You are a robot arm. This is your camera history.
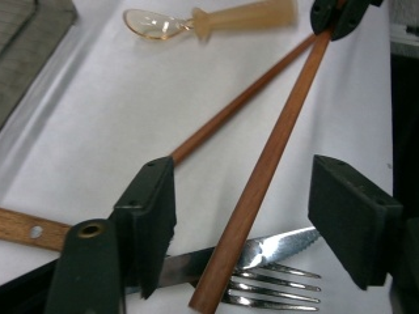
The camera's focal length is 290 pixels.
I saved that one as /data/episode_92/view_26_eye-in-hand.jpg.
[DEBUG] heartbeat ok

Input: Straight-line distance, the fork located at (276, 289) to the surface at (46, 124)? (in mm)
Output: about 170 millimeters
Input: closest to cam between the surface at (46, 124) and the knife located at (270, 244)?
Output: the knife located at (270, 244)
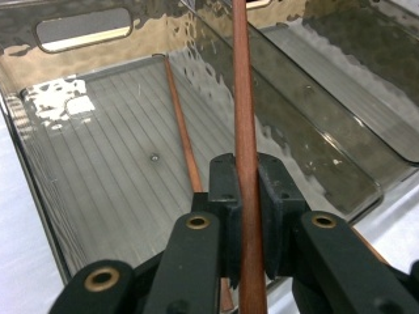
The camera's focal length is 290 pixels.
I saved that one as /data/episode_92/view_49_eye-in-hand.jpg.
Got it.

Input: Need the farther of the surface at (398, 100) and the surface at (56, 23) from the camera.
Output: the surface at (398, 100)
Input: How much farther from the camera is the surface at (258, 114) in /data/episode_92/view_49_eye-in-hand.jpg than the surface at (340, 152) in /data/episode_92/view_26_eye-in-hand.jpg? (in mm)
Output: 43 millimeters
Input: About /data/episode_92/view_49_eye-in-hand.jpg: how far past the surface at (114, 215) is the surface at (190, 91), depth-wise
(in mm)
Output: about 84 millimeters
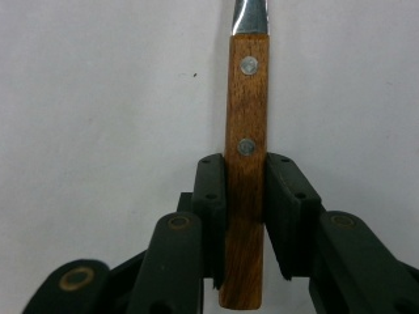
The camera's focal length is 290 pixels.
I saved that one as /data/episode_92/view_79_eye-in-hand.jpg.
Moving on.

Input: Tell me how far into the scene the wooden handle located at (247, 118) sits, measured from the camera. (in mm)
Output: about 88 millimeters
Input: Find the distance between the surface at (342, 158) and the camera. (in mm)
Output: about 106 millimeters
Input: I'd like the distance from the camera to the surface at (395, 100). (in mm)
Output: about 104 millimeters
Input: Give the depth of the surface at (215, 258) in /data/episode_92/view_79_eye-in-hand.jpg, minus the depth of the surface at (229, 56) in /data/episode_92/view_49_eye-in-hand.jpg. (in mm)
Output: -152 millimeters
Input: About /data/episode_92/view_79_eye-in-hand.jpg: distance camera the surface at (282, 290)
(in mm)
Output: about 112 millimeters
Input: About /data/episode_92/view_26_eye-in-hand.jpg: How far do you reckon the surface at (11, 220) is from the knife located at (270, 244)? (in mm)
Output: about 134 millimeters
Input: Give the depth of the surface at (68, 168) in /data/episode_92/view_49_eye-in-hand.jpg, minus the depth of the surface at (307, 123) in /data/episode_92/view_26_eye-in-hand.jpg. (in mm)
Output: 40 millimeters
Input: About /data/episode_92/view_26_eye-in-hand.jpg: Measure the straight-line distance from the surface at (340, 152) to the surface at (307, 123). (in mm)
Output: about 28 millimeters
